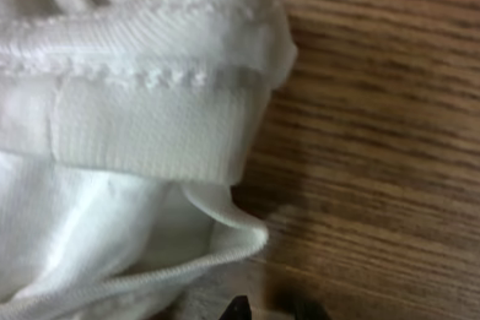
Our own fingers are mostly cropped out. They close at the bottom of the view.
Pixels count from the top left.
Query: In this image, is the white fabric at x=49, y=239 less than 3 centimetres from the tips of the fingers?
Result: No.
